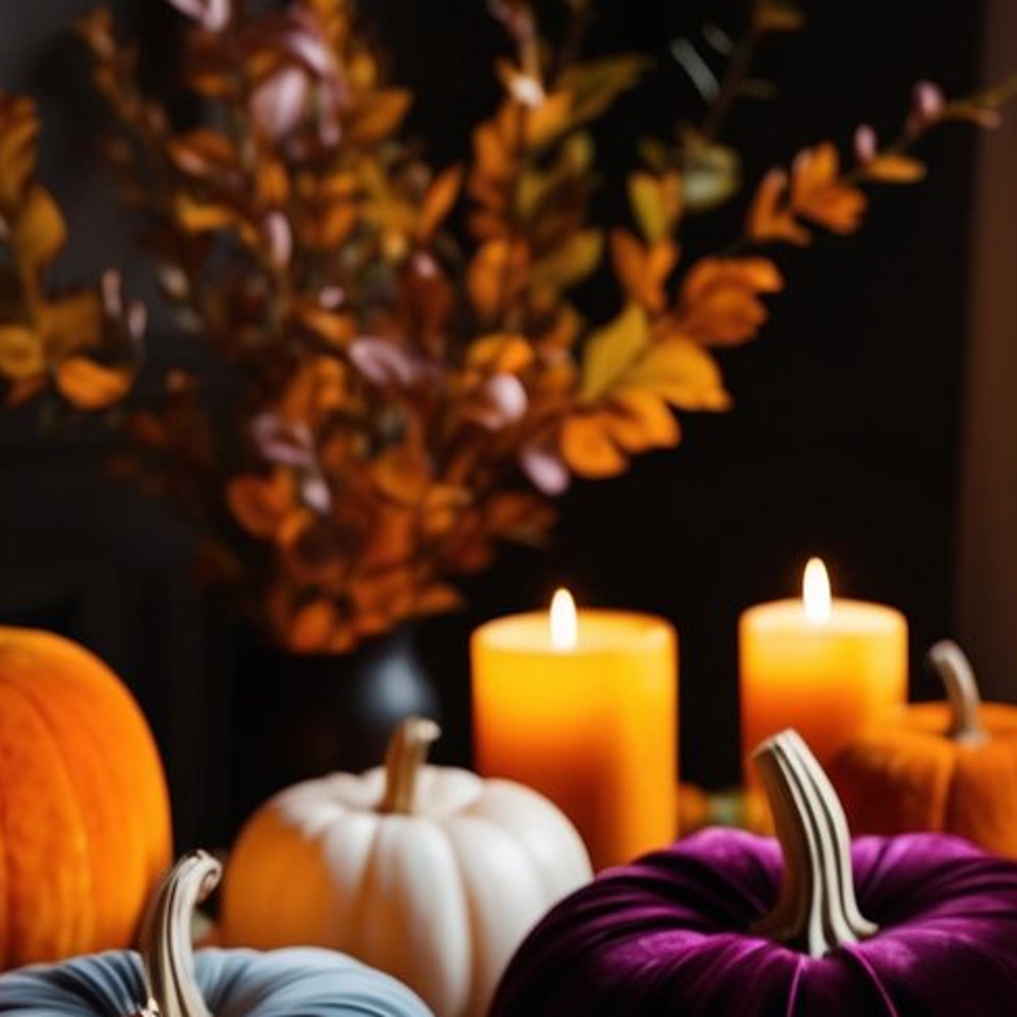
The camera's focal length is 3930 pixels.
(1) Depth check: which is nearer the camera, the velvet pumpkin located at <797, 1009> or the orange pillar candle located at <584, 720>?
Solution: velvet pumpkin
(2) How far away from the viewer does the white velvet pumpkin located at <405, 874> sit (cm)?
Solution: 147.1
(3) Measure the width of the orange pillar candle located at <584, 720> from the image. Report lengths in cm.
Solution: 9.0
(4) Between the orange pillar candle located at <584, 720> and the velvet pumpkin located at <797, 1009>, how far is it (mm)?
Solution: 365
